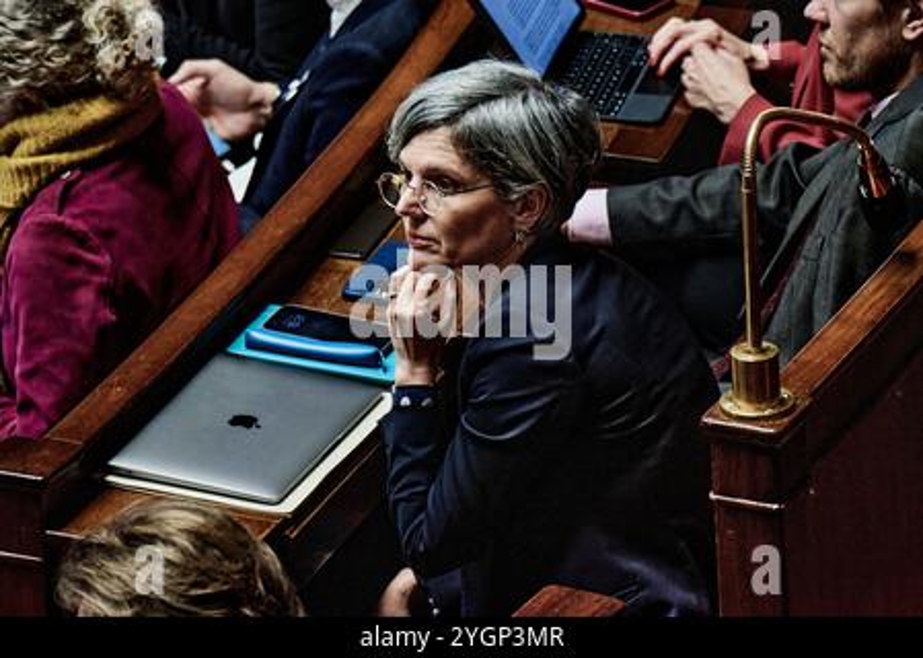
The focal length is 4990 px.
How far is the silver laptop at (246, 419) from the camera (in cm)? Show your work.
Edges: (109, 466), (382, 390)
Actual size across the line of sight ≈ 40.5 cm
Size in pixels = √((382 - 109)² + (466 - 390)²) = 283 px
Depth = focal length × actual size / size in pixels = 4990 × 40.5 / 283 = 714.1 cm
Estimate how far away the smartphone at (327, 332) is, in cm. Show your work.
Edges: (247, 330), (387, 353)
Actual size across the line of sight ≈ 21.4 cm
Size in pixels = √((387 - 247)² + (353 - 330)²) = 142 px
Depth = focal length × actual size / size in pixels = 4990 × 21.4 / 142 = 752.0 cm
